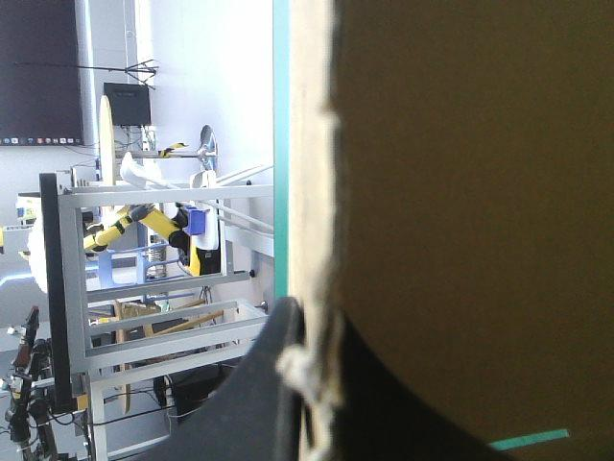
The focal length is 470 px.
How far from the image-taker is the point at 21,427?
1.673 metres

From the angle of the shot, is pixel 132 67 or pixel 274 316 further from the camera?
pixel 132 67

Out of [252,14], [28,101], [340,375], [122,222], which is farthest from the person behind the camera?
[28,101]

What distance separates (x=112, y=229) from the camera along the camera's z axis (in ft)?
10.750

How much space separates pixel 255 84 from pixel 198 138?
108.0cm

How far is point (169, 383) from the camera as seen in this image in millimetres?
2890

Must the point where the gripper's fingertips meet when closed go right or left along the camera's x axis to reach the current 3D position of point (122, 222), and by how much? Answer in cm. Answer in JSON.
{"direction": "left", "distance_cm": 125.7}

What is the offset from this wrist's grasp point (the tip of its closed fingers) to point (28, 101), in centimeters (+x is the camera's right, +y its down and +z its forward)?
(-238.7, -94.9, 403.9)

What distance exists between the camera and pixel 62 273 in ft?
4.641

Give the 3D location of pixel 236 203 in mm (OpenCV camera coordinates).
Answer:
(-460, -27, 3253)

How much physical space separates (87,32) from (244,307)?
2.952 m

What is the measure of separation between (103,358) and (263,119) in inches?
56.59

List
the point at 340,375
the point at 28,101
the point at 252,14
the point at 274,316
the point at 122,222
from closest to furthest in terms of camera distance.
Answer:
the point at 340,375 < the point at 274,316 < the point at 252,14 < the point at 122,222 < the point at 28,101

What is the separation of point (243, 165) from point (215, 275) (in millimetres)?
871

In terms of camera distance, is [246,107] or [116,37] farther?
[116,37]

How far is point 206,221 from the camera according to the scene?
3250mm

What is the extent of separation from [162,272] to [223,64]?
1.768 meters

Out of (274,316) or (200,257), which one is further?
(200,257)

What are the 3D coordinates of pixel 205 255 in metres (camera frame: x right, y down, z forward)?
(-0.690, 0.346, 3.355)

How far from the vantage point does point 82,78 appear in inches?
170.71

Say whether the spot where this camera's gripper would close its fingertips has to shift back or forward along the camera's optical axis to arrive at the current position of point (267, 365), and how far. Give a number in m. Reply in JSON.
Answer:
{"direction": "back", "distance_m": 0.036}

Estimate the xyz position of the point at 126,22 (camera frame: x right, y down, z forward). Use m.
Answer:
(-1.656, -1.725, 4.475)

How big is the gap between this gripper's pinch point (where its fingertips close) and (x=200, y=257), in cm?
331.6

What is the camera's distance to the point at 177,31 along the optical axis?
3.864 metres

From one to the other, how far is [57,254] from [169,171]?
287.9 centimetres

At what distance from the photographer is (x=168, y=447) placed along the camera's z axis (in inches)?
2.42

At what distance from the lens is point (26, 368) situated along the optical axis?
1737 mm
